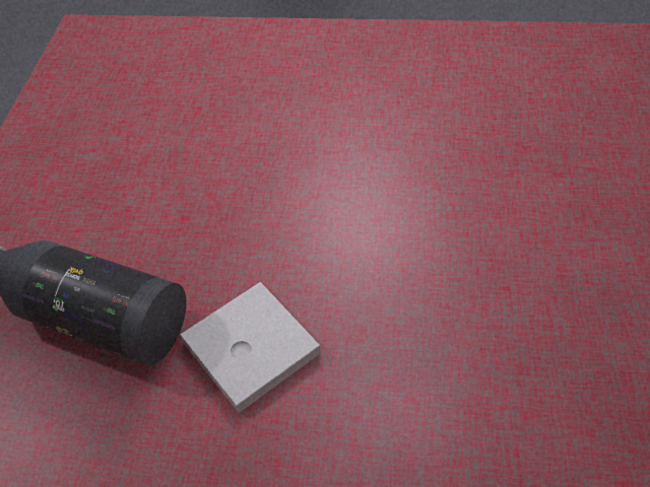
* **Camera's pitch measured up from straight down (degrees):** 39°
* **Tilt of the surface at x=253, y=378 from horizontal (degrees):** 0°
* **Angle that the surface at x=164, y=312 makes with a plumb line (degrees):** 0°
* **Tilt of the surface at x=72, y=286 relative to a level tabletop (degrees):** 18°
